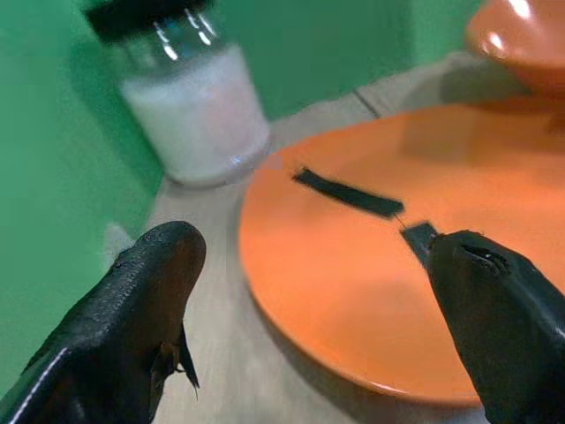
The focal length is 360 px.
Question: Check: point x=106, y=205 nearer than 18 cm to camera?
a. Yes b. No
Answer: b

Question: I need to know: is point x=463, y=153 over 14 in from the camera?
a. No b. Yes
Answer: a

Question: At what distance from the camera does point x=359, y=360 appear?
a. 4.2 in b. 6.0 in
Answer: b

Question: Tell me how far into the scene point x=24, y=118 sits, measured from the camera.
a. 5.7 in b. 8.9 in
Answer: b

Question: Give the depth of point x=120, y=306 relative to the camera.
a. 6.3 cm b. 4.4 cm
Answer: a

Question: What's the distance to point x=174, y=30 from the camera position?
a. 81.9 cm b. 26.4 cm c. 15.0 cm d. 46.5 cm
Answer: b

